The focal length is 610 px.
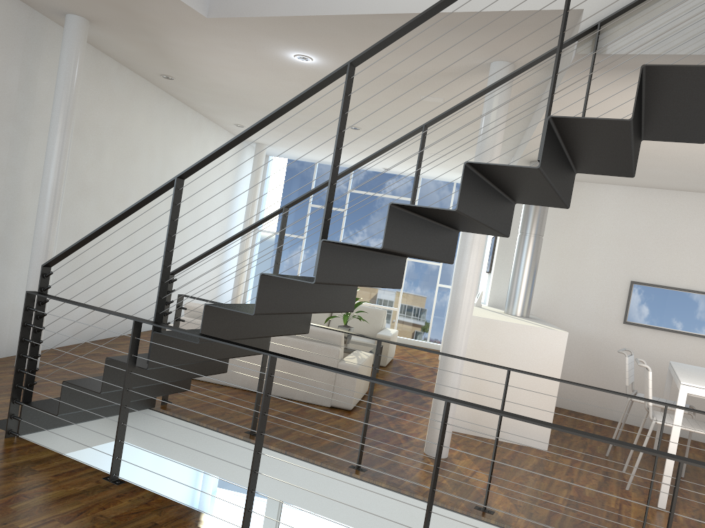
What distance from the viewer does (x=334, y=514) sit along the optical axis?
3225 millimetres

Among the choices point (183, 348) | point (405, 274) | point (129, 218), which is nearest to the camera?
point (183, 348)

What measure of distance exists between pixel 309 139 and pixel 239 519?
5.20 meters

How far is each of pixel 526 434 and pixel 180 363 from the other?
2610 mm

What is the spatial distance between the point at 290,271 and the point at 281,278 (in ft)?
21.8

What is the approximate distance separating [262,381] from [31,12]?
2912 millimetres

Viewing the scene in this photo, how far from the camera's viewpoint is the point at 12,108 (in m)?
4.04

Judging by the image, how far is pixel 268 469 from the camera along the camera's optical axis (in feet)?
11.2

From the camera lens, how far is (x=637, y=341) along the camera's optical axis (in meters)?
5.66

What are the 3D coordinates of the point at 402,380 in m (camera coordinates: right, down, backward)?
(0.49, 0.99, -5.99)

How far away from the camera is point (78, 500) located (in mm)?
2392

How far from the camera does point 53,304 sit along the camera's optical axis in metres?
4.80

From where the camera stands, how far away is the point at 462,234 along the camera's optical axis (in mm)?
3699

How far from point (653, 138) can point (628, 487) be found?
2168 mm

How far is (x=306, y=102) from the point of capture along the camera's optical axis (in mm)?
5407

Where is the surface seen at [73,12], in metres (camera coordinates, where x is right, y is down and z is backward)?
(-1.84, -1.76, -4.02)

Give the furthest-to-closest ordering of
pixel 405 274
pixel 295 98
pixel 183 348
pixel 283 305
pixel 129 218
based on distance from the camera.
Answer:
1. pixel 405 274
2. pixel 129 218
3. pixel 183 348
4. pixel 283 305
5. pixel 295 98

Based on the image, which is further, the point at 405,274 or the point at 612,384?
the point at 405,274

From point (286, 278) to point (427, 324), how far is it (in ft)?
21.1

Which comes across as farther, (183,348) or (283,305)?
(183,348)

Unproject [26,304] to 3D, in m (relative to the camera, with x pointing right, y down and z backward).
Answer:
(-1.53, 0.12, -2.87)

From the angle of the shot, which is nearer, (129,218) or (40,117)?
(40,117)

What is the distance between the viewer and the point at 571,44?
9.86ft
